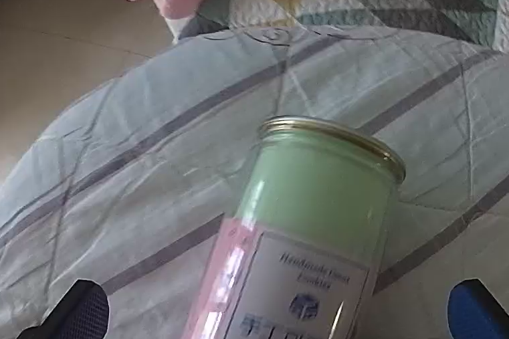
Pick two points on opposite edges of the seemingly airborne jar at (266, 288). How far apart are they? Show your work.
Actual size ≈ 5.8 cm
Edges: (207, 268), (357, 321)
Size in the image = √((357 − 207)² + (321 − 268)²) = 159 px
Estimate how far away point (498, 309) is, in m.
0.088
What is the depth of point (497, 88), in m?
0.214
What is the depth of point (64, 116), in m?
0.240
